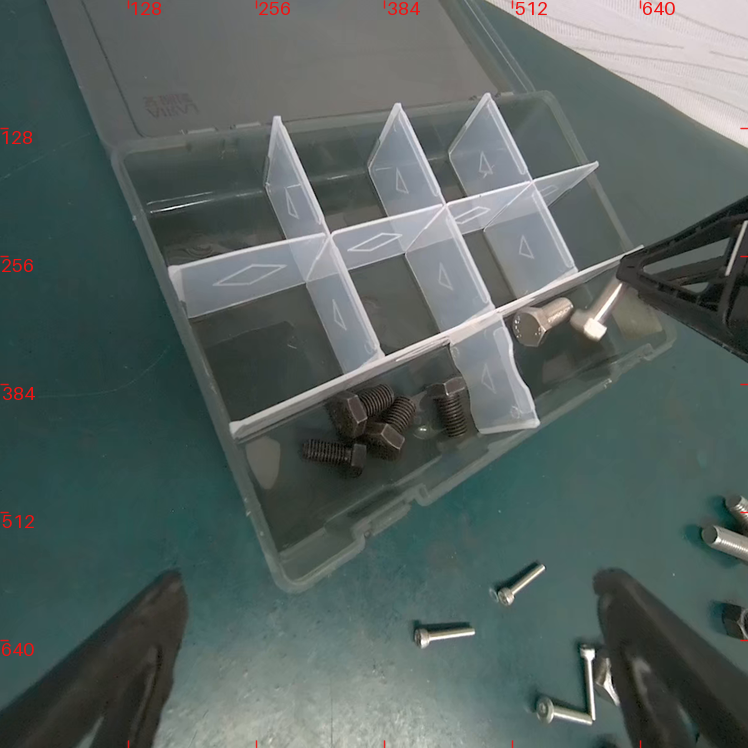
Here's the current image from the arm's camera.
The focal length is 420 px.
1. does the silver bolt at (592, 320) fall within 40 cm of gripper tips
Yes
